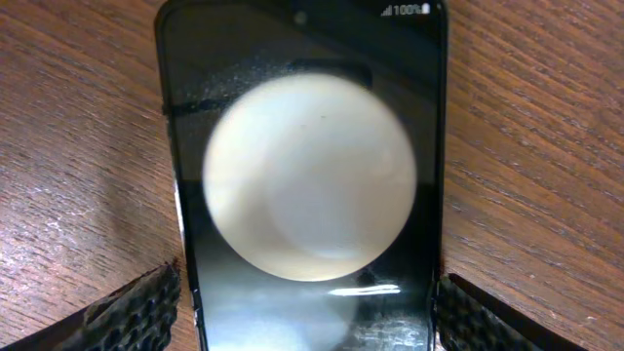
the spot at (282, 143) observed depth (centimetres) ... 8.2
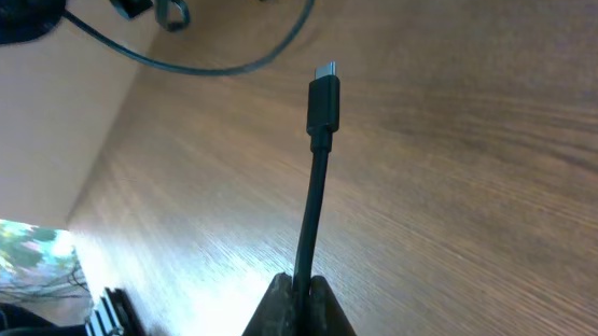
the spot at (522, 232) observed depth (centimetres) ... 19.2
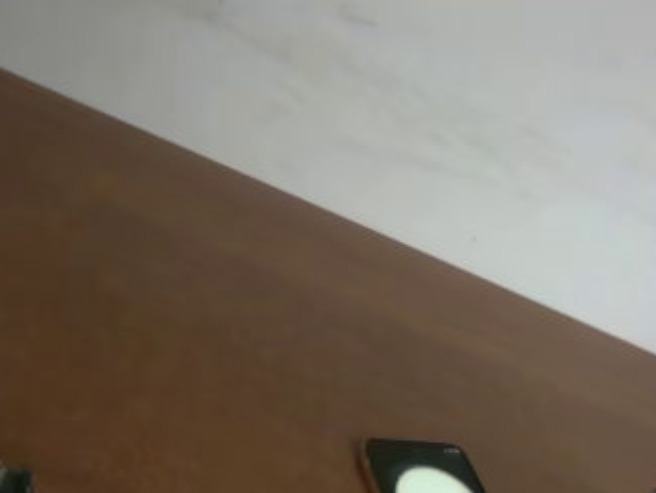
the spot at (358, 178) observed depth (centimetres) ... 61.8
